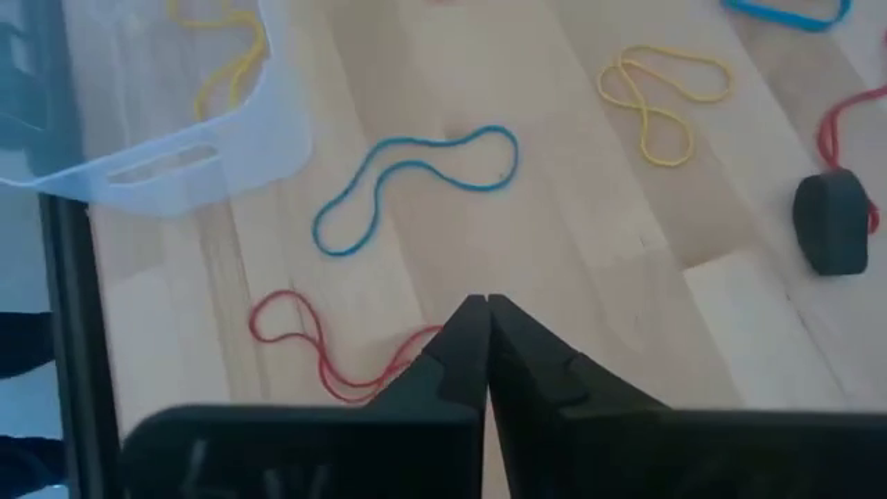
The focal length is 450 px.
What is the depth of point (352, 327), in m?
0.25
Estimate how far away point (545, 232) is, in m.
0.25
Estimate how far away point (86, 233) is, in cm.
28.4
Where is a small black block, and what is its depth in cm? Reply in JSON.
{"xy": [829, 212], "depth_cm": 22.0}
